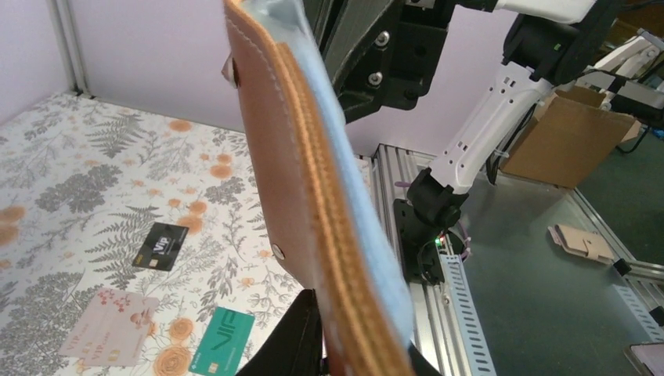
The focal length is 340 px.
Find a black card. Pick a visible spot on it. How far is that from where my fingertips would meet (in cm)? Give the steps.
Where the fingertips would meet: pixel (339, 309), depth ≈ 9.5 cm
Black card: pixel (162, 244), depth ≈ 50.5 cm
Ahead = object depth − fingertip depth = 50.5 − 9.5 = 41.0 cm
Right of the fingertips ≈ -25.8 cm
Down from the fingertips ≈ 5.2 cm
Total distance = √(ahead² + right² + down²) = √(41.0² + (-25.8)² + 5.2²) = 48.7 cm
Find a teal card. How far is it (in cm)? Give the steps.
Pixel: (218, 356)
Edge pixels: (203, 336), (242, 351)
Size in the image = √((242 − 203)² + (351 − 336)²) = 42 px
Actual size ≈ 5.3 cm
Distance = focal length × actual size / size in the image = 340 × 5.3 / 42 = 42.9 cm
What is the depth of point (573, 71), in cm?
41.3
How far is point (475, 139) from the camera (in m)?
0.48
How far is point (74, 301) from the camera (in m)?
0.41
